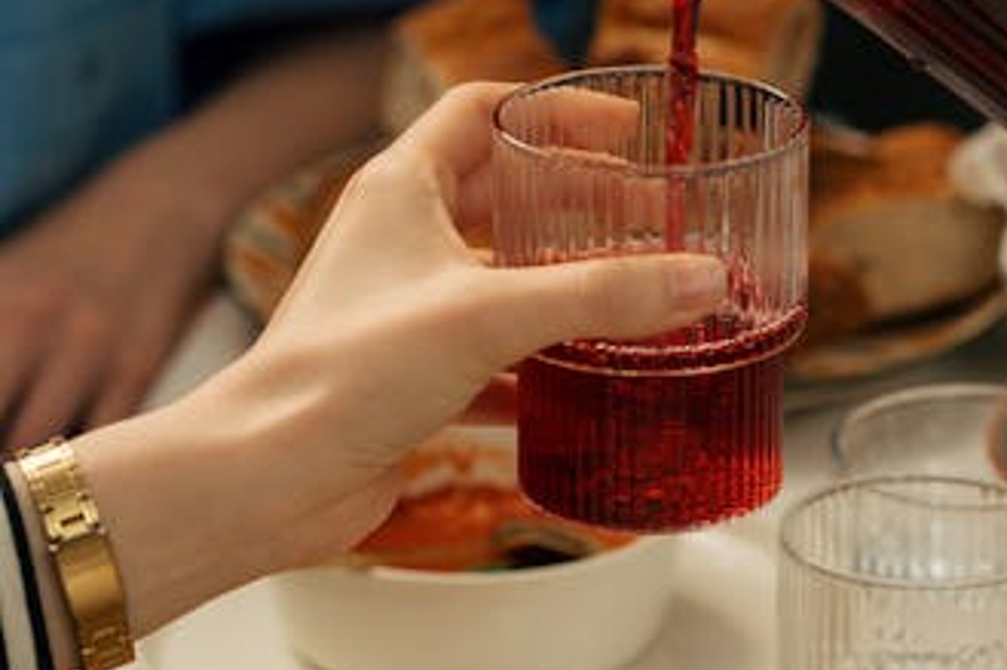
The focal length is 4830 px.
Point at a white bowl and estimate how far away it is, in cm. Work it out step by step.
Position in the image: (479, 607)
Edges: (280, 619), (671, 595)
Size in the image = √((671 - 280)² + (619 - 595)²) = 392 px
Real size ≈ 10.0 cm
Depth = focal length · real size / size in the image = 4830 · 10.0 / 392 = 123.2 cm
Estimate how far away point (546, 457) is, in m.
1.039
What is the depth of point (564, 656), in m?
1.234
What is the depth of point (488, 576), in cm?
122.5
